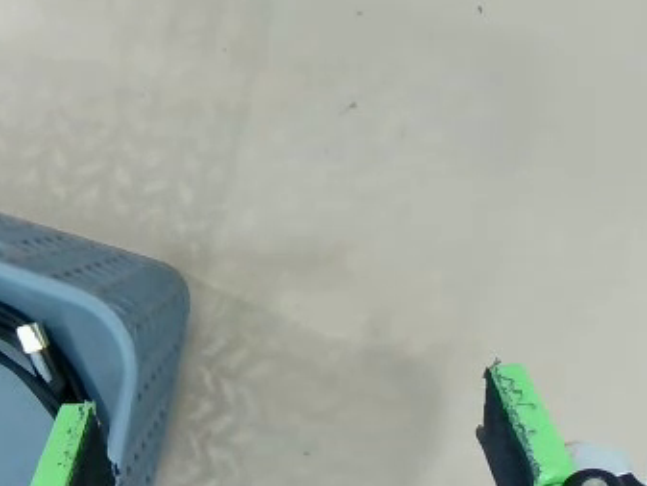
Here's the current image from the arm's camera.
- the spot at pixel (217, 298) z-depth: 32.5 centimeters.
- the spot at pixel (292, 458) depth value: 33.5 centimeters.
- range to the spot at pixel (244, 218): 32.1 centimeters.
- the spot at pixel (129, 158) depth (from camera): 31.8 centimeters.
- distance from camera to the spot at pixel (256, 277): 32.4 centimeters.
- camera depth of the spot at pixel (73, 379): 32.0 centimeters.
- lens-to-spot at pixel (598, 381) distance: 33.1 centimeters.
